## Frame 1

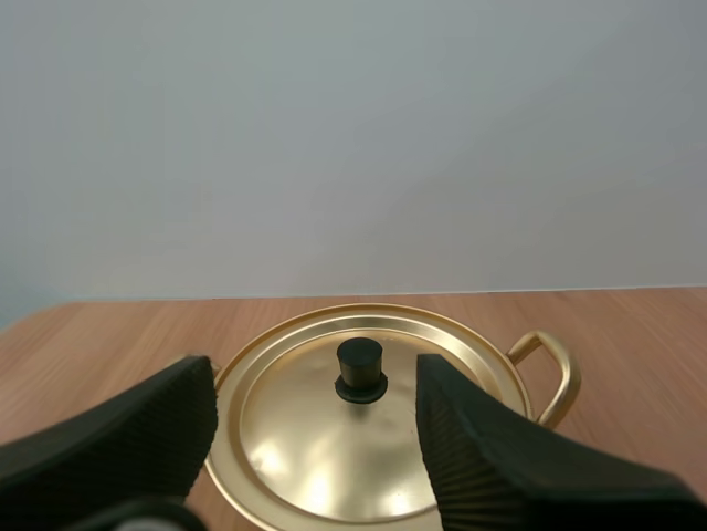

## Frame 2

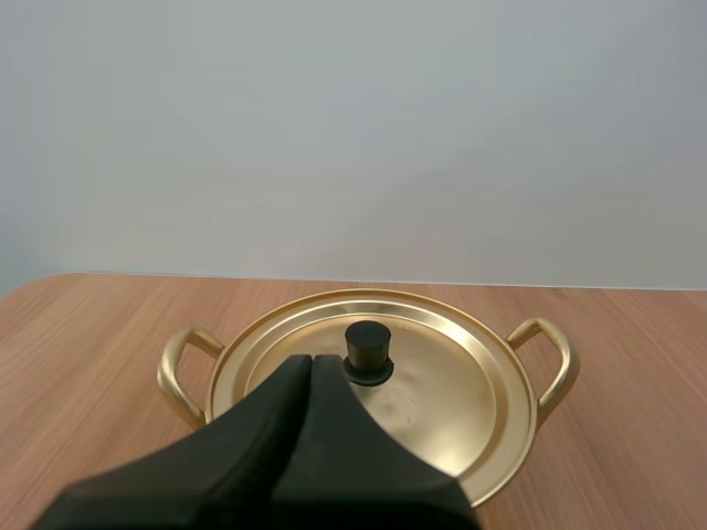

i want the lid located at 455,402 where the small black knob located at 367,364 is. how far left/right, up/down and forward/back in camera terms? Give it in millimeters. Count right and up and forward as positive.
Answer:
[-45, 19, 1]
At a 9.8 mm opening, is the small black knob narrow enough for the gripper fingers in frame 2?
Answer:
No.
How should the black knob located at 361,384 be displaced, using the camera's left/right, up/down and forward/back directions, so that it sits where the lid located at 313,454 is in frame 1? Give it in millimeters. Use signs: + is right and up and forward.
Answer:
[-22, -27, -21]
